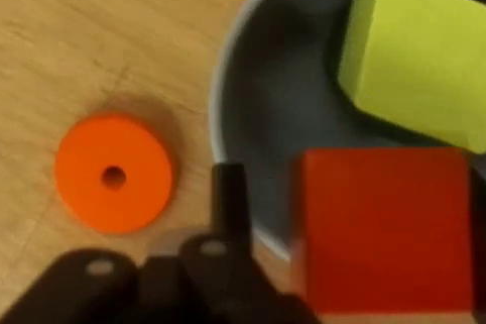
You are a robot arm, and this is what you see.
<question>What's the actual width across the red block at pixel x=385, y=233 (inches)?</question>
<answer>1.4 inches</answer>
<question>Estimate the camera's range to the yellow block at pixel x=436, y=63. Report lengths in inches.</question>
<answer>6.2 inches</answer>
